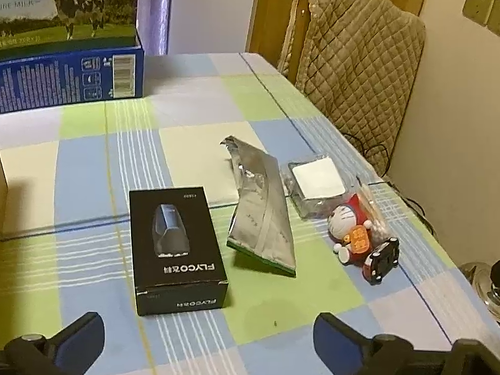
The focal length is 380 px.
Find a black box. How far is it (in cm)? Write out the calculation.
Position in the image: (179, 274)
Endpoints: (132, 253), (218, 246)
Size in the image = √((218 - 132)² + (253 - 246)²) = 86 px
True size ≈ 7.7 cm
Depth = focal length × true size / size in the image = 380 × 7.7 / 86 = 34.0 cm
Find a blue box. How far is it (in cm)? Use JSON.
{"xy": [83, 75], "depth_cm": 53.6}
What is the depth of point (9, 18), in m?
0.429
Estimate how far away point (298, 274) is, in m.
0.383
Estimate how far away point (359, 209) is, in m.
0.401
